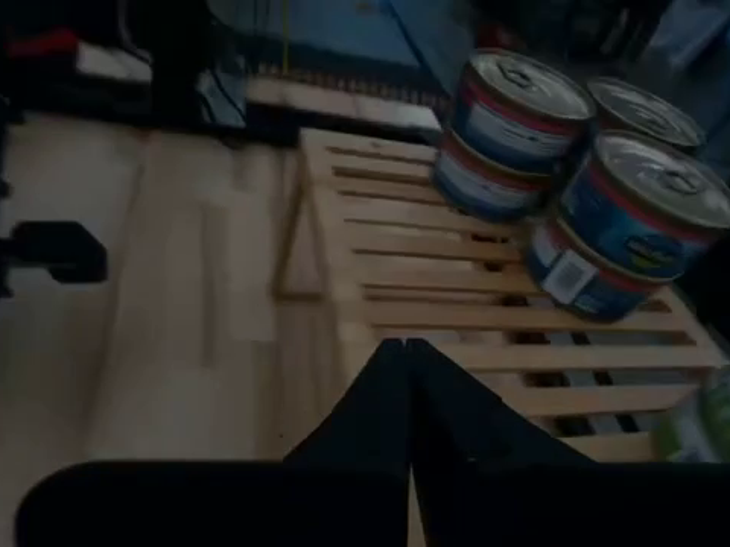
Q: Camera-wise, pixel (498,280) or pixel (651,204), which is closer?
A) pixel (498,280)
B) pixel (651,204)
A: B
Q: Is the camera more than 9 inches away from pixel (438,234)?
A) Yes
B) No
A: A
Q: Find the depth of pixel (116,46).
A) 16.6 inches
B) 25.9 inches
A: B
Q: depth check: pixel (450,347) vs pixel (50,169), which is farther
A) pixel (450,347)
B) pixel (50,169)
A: B
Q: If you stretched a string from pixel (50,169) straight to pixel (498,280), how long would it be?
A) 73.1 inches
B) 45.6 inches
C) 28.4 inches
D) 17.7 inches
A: D
